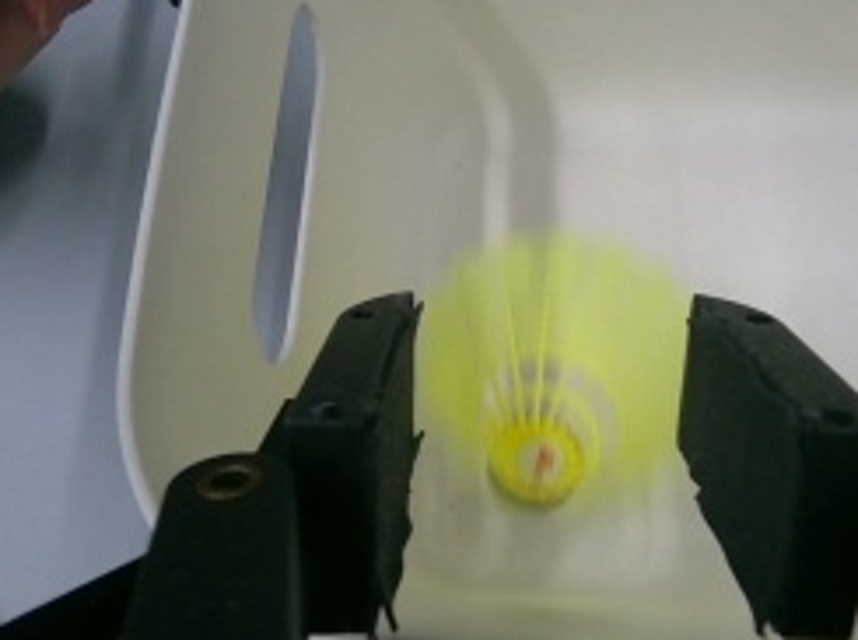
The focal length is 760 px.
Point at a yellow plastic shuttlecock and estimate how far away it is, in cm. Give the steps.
Position in the image: (555, 316)
Edge pixels: (551, 236), (551, 505)
Size in the image = 505 - 236 = 269 px
Actual size ≈ 8.9 cm
Distance = focal length · actual size / size in the image = 760 · 8.9 / 269 = 25.1 cm
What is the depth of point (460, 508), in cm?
23.5
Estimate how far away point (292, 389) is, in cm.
15.7
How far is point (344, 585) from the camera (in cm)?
7.5
